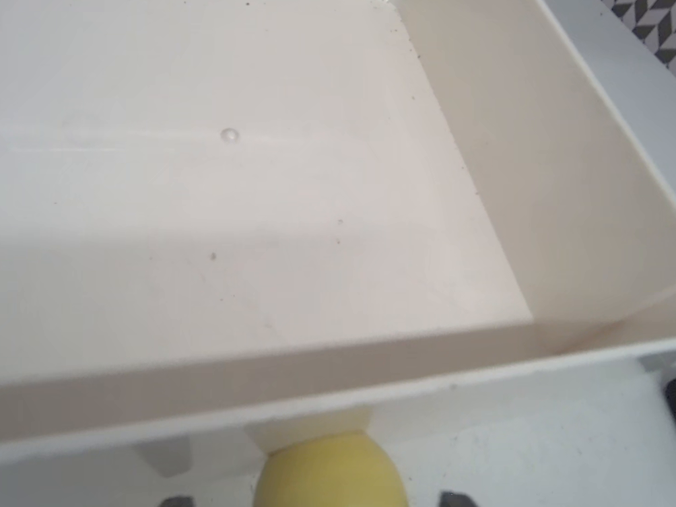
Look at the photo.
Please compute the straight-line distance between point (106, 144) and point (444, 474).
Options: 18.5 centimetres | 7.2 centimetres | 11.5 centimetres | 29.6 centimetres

18.5 centimetres

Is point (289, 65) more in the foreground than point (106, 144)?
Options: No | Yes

No

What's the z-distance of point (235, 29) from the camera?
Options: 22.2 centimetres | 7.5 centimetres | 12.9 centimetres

22.2 centimetres

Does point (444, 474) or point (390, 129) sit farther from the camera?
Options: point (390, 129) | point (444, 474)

point (390, 129)

